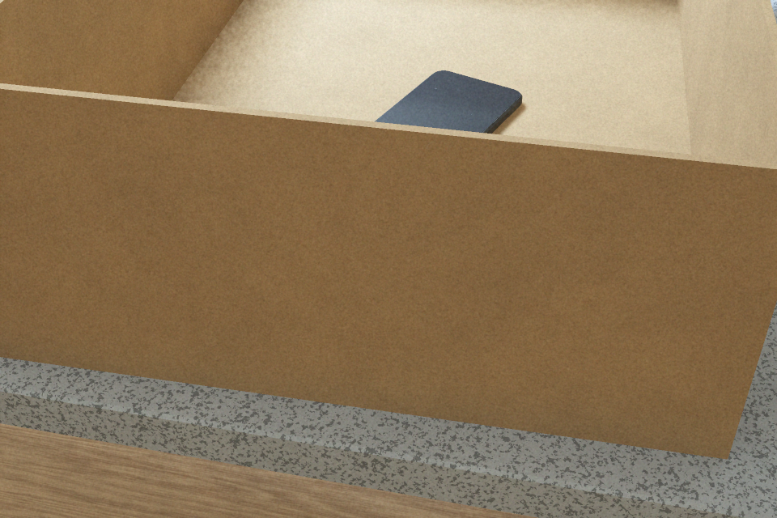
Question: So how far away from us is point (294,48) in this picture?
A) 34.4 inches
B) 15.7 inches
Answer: A

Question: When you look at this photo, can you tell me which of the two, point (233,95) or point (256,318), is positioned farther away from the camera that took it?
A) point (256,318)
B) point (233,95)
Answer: B

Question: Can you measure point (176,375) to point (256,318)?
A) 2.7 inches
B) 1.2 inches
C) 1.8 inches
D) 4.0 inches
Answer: A

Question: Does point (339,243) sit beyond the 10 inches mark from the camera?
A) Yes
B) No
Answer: A

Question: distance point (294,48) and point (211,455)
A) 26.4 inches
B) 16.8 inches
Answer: B

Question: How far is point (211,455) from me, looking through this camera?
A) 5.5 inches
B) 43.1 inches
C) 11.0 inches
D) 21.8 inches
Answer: D

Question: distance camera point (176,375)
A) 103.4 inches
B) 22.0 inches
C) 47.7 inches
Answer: B

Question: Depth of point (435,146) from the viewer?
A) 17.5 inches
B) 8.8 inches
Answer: A

